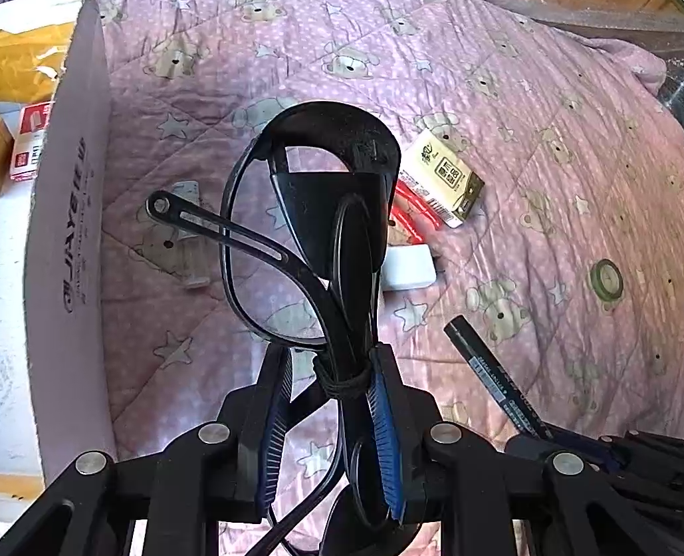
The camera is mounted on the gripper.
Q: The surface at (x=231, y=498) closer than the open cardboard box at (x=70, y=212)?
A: Yep.
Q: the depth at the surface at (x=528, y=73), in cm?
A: 48.4 centimeters.
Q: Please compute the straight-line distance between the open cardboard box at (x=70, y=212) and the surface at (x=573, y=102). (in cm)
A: 63.2 centimeters.
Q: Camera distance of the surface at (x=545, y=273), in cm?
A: 36.8 centimeters.
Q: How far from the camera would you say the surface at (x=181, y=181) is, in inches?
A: 11.3 inches.
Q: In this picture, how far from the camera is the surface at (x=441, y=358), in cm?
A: 30.6 centimeters.
